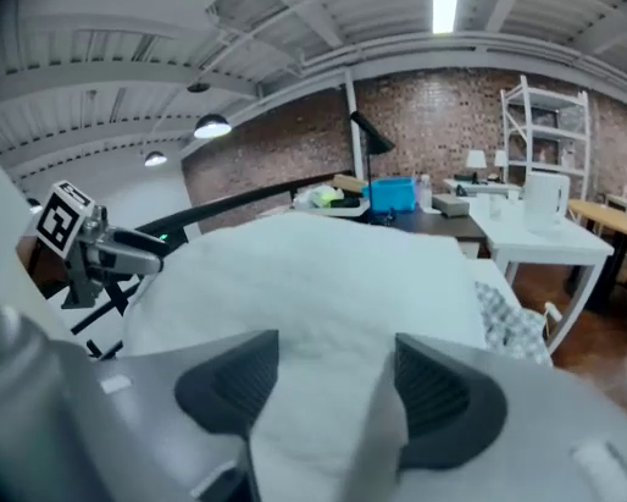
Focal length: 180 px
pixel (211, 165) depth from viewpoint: 4.5m.
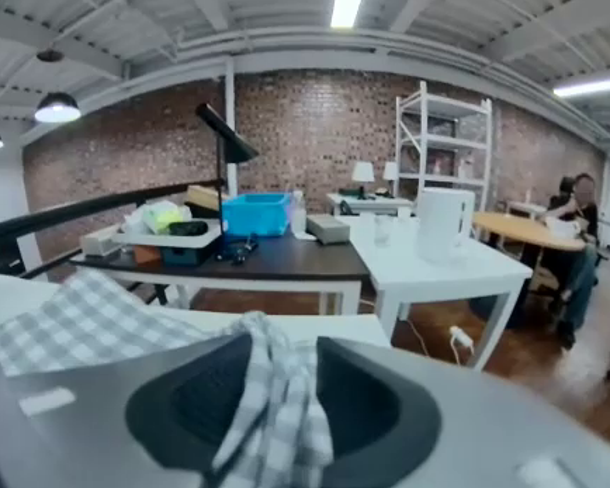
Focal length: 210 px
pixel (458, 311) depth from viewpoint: 1.6m.
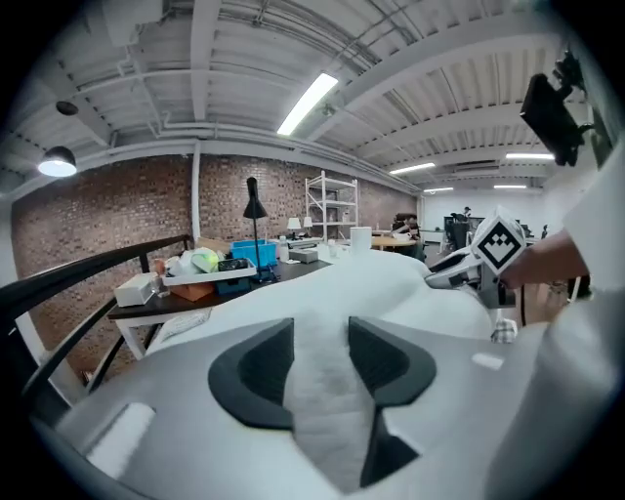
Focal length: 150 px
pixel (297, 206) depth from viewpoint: 3.1m.
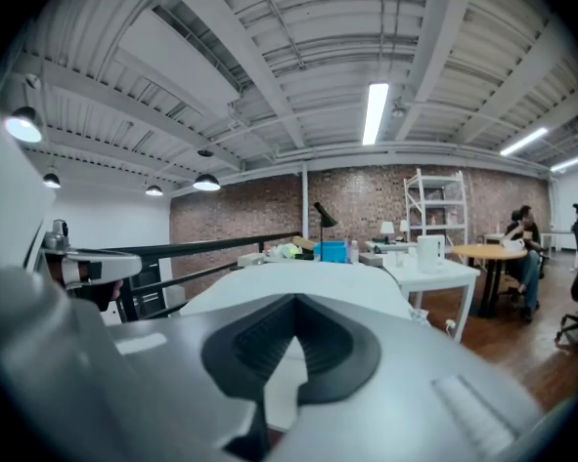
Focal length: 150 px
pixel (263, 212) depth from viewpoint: 3.7m.
